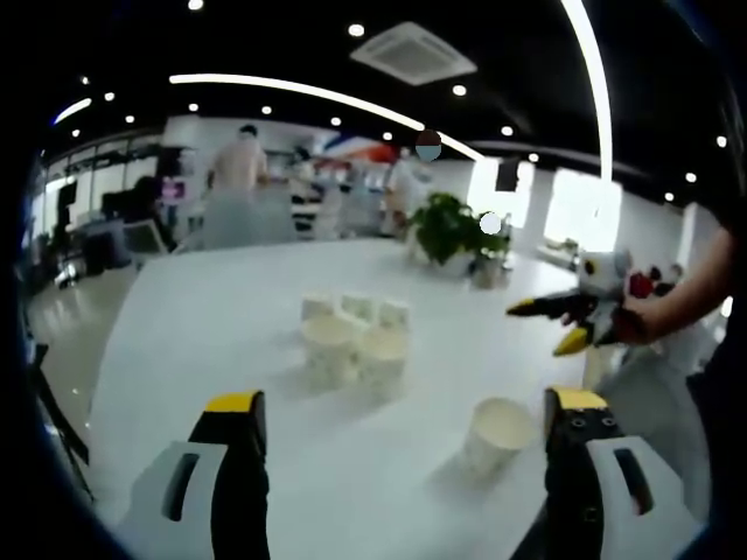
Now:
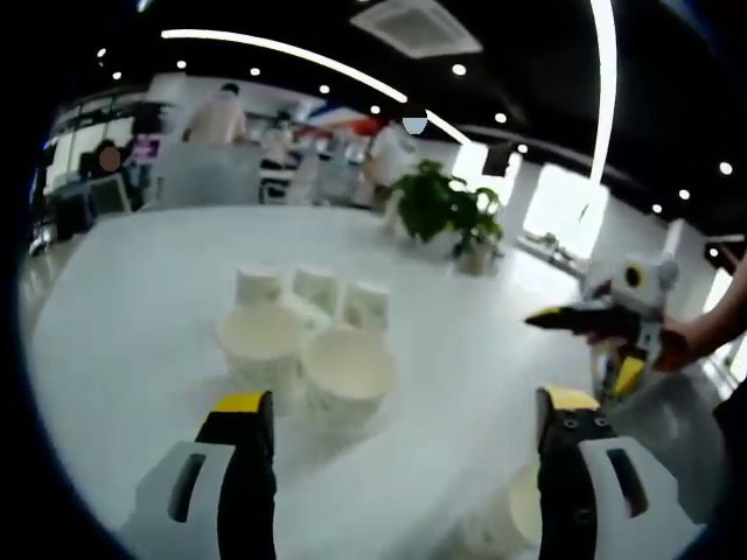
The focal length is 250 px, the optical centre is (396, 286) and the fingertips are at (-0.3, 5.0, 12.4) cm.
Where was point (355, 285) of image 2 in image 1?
[386, 302]
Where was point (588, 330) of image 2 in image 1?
[561, 314]
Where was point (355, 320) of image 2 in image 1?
[388, 325]
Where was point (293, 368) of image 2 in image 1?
[347, 357]
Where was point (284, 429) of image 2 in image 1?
[340, 396]
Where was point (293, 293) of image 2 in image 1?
[342, 310]
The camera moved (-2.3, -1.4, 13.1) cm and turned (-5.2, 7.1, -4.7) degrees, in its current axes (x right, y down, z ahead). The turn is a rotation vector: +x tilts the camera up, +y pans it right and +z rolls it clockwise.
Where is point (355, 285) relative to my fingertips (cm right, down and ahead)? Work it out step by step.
In image 1: (386, 302)
Lens distortion: small
With the camera's turn undone = (386, 302) rotated by (5.2, -7.1, 4.7) degrees = (354, 277)
Disparity in y = 277 − 285 = -8 px, too small to triangulate
Depth by eye ≈ 28.7 cm
Right of the camera = (x − centre x) × depth ÷ focal length = (355 − 396) × 28.7 ÷ 250 = -4.7 cm
Down from the camera = (y − centre y) × depth ÷ focal length = (285 − 286) × 28.7 ÷ 250 = -0.1 cm
Offset = (right, down, depth) − fingertips = (-4.7, -0.1, 28.7) − (-0.3, 5.0, 12.4) = (-4.4, -5.1, 16.3) cm
Between the fingers? no
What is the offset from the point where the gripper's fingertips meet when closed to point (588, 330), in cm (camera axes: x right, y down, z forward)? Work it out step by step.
In image 1: (561, 314)
Lens distortion: too large to triangulate
Depth by eye ≈ 23.8 cm
Right of the camera ≈ 23.7 cm
Down from the camera ≈ 5.4 cm
Offset = (right, down, depth) − fingertips = (23.7, 5.4, 23.8) − (-0.3, 5.0, 12.4) = (24.0, 0.4, 11.4) cm
Between the fingers? no
